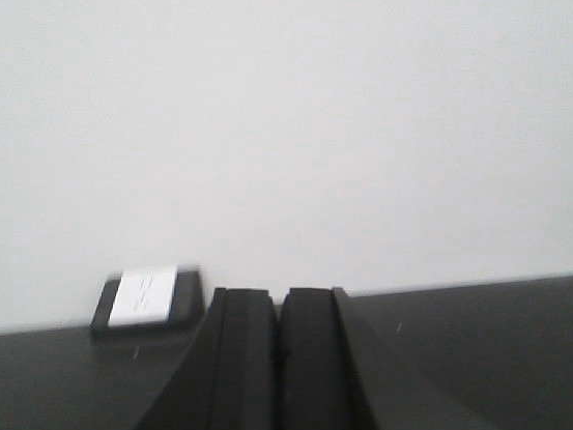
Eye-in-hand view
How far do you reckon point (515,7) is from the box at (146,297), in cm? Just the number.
65.3
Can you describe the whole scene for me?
A dark surface stretches across the lower part of the view, with a plain pale wall behind it. A dark, blocky object with a white patch on its front sits toward the left. Two dark gripper fingers reach in from the bottom, close together.
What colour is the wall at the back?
The wall is a plain, pale grey-white.
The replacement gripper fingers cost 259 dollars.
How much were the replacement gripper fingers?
259 dollars
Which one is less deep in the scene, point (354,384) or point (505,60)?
point (354,384)
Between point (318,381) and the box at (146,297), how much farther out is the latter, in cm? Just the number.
67.0
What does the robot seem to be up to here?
Possibly approaching an object on a surface
